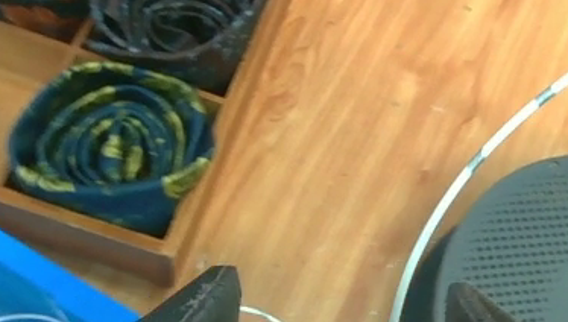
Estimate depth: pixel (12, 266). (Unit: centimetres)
~23 cm
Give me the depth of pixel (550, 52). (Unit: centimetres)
~46 cm
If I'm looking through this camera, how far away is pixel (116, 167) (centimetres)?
~34 cm
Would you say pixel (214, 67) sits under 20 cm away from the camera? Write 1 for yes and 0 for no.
0
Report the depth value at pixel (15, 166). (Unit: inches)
~12 in
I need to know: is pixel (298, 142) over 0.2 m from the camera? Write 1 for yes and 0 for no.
1
